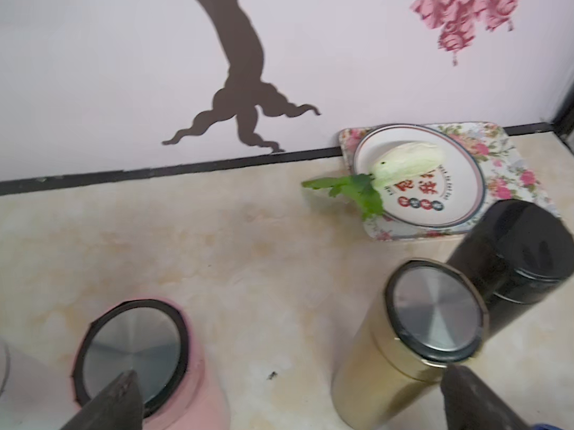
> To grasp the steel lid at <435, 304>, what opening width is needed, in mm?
57
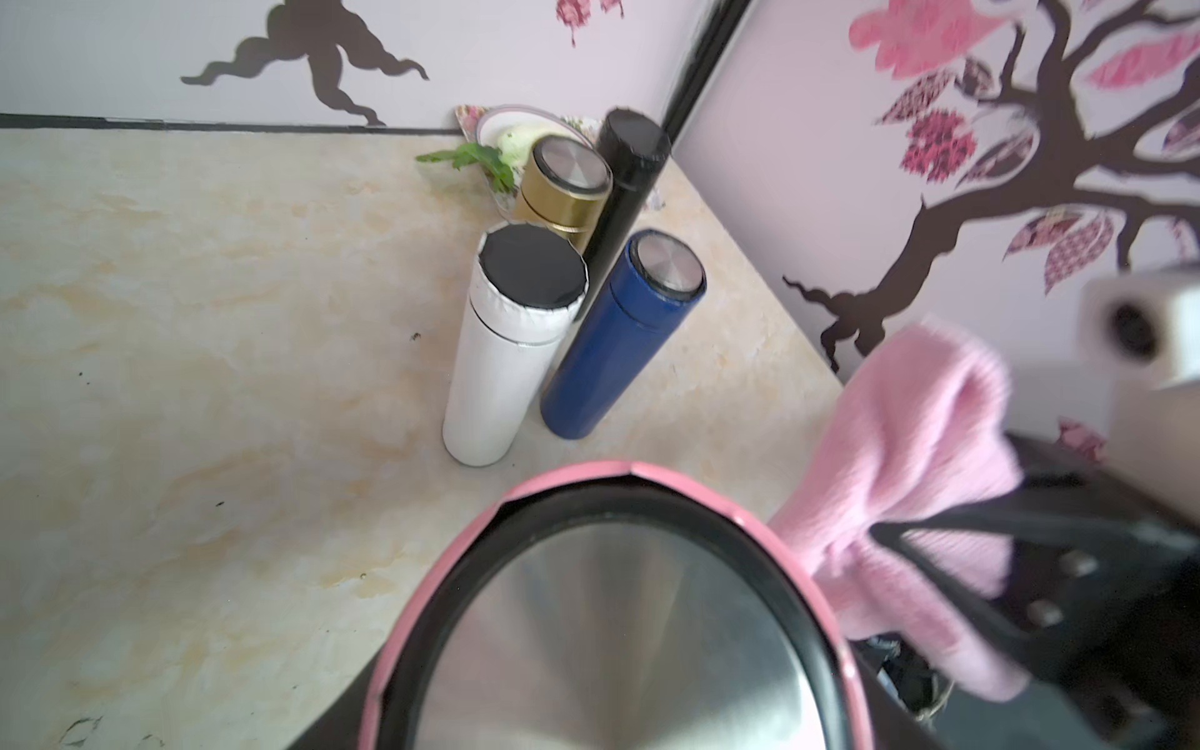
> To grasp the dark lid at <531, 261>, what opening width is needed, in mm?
59
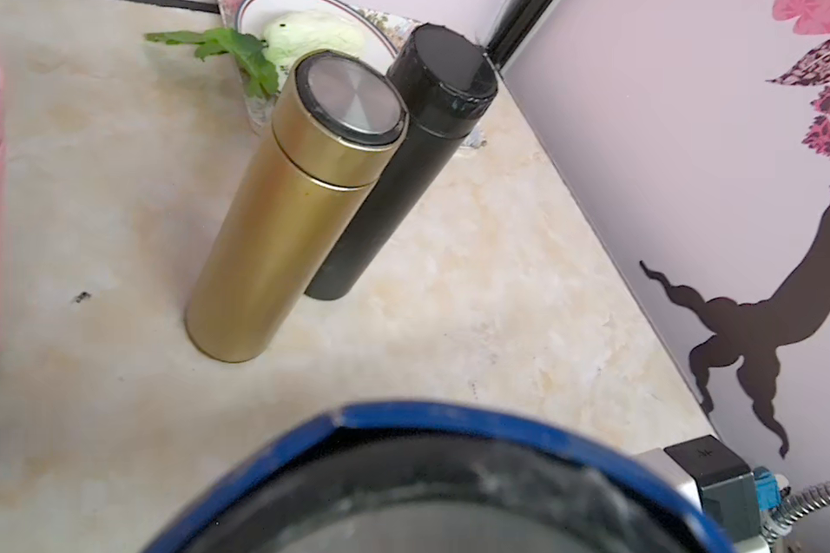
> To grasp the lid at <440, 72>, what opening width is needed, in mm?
59
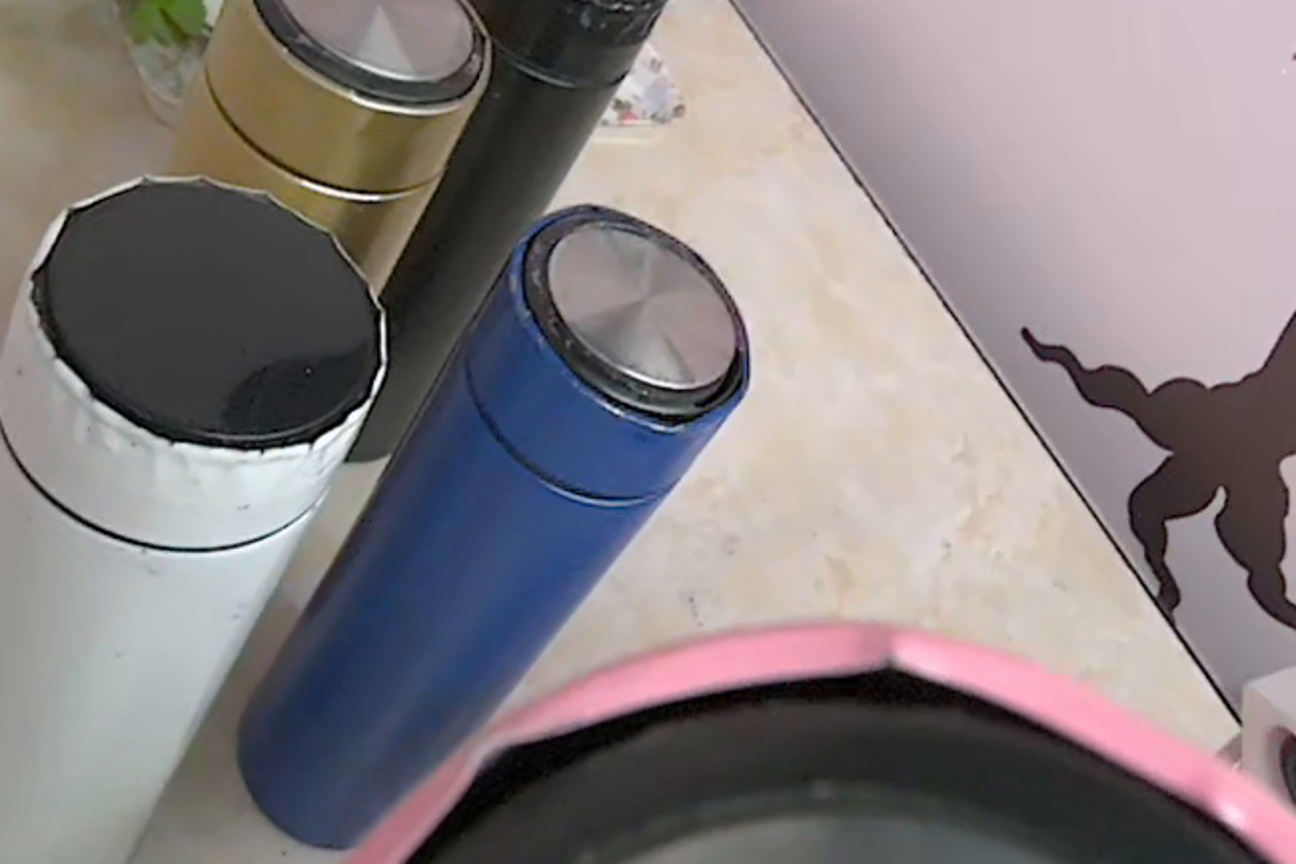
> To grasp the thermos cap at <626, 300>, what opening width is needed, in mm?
56
